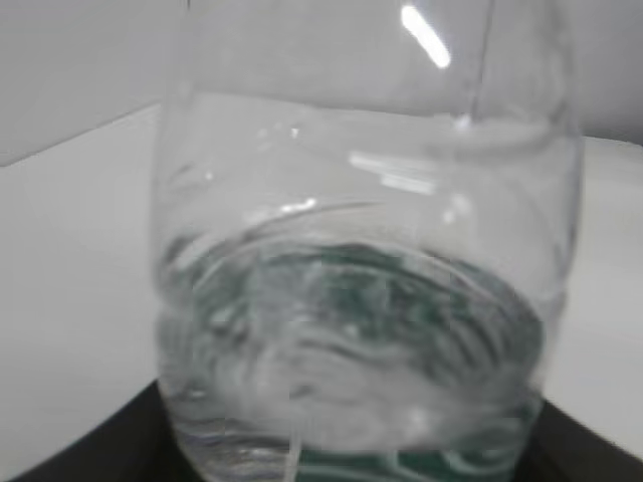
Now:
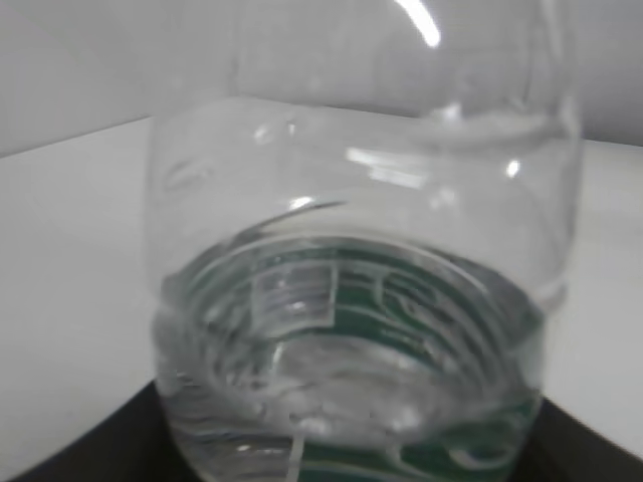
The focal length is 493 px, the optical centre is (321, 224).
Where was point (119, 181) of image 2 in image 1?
[89, 213]
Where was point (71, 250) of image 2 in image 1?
[58, 297]
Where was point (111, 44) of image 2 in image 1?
[63, 66]
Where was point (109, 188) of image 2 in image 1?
[80, 222]
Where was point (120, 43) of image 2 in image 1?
[72, 63]
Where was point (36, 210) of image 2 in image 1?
[14, 254]
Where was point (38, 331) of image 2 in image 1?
[44, 388]
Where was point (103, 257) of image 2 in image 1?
[90, 302]
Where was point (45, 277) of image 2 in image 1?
[39, 330]
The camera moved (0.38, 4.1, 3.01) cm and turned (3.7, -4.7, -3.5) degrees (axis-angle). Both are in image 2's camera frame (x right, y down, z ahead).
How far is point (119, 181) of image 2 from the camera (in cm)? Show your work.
In image 1: (89, 213)
Lens distortion: small
With the camera's turn undone = (89, 213) rotated by (-3.7, 4.7, 3.5) degrees = (137, 232)
Shift in y = 232 - 181 = 51 px
Pixels from centre = 232 - 224 = 8 px
Depth = (focal length * move down - pixels from centre * move ahead) / shift = (493 * 4.1 - 8 * 3.01) / 51 = (2021.3 - 24.08) / 51 = 1997.22 / 51 = 39.2 cm
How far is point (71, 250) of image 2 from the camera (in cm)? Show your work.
In image 1: (58, 297)
Lens distortion: small
With the camera's turn undone = (58, 297) rotated by (-3.7, 4.7, 3.5) degrees = (101, 312)
Shift in y = 312 - 250 = 62 px
Pixels from centre = 312 - 224 = 88 px
Depth = (focal length * move down - pixels from centre * move ahead) / shift = (493 * 4.1 - 88 * 3.01) / 62 = (2021.3 - 264.88) / 62 = 1756.42 / 62 = 28.3 cm
